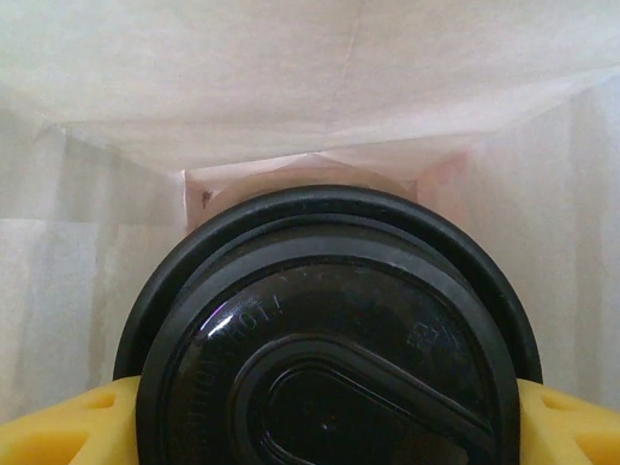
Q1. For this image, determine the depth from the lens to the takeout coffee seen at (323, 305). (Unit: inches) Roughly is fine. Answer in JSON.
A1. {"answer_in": 3}

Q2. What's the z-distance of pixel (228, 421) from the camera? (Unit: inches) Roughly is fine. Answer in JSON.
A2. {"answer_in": 3}

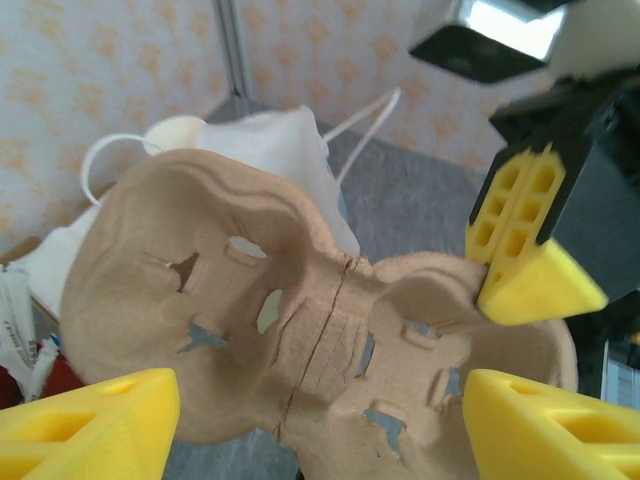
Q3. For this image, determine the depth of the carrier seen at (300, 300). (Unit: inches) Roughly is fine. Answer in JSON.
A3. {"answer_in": 6}

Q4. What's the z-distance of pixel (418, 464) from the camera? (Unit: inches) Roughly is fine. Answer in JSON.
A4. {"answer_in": 7}

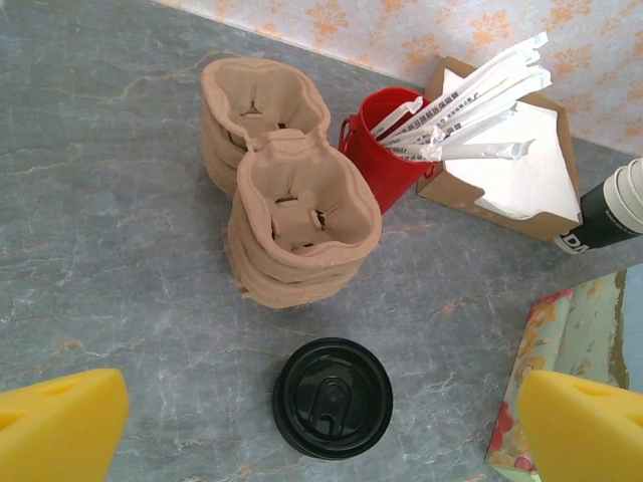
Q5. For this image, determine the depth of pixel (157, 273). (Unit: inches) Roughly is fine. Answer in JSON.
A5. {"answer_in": 15}

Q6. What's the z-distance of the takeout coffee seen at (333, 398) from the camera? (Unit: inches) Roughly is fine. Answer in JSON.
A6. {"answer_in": 13}

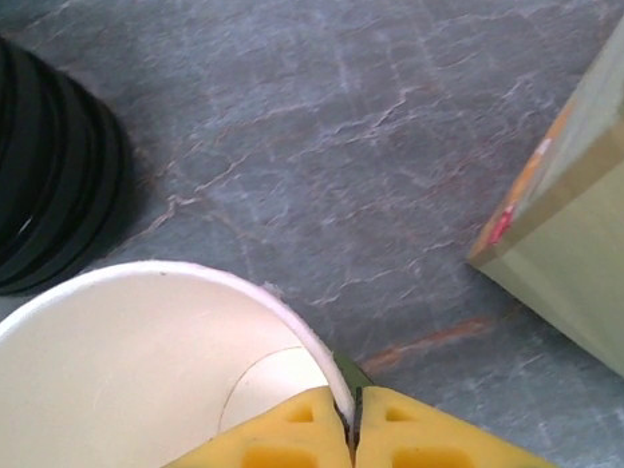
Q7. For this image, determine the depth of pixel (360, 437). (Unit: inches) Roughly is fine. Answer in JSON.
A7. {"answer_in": 3}

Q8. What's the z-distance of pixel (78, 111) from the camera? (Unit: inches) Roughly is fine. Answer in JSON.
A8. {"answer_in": 7}

